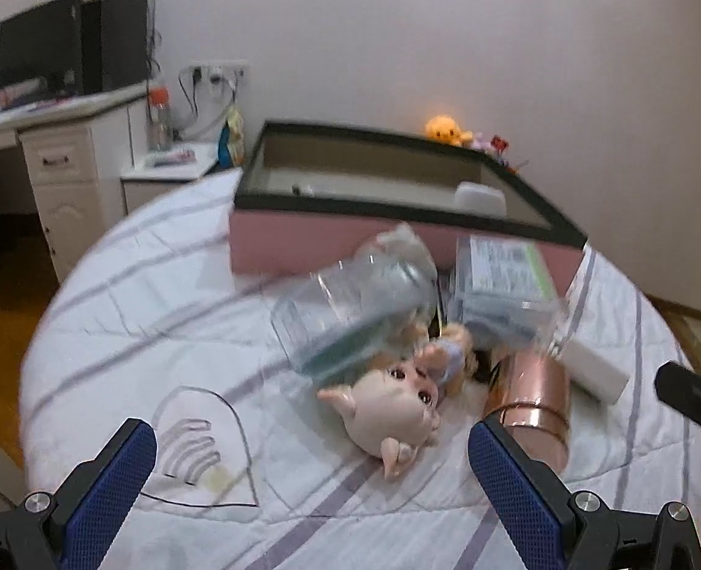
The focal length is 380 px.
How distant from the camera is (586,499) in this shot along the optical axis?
0.210 feet

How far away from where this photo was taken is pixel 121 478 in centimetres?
7.3

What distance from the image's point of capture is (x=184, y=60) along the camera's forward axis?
3.978ft

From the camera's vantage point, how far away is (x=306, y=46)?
1.231m

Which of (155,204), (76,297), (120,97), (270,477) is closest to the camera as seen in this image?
(270,477)

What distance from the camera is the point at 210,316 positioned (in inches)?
8.21

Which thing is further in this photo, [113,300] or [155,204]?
[155,204]

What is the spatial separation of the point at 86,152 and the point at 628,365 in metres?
1.286

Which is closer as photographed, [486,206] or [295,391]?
[295,391]

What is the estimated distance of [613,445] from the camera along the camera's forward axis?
0.173m

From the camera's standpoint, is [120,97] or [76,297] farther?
[120,97]

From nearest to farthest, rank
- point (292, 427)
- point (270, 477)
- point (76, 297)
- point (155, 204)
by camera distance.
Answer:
1. point (270, 477)
2. point (292, 427)
3. point (76, 297)
4. point (155, 204)

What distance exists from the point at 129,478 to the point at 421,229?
8.74 inches

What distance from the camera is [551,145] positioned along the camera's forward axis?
1447 millimetres

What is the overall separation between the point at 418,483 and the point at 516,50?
5.383 feet

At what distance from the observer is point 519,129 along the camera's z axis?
4.653ft

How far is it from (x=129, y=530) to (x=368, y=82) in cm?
151.4

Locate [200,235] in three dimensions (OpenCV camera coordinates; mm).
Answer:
(-119, -41, 284)

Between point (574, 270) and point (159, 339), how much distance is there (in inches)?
12.59

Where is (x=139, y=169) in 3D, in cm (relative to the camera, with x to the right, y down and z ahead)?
(-72.9, -42.3, 114.1)

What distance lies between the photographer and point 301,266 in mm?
258

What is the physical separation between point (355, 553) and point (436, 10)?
5.218ft

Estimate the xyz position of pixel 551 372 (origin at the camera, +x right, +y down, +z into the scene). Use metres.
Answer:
(0.098, 0.040, 0.161)
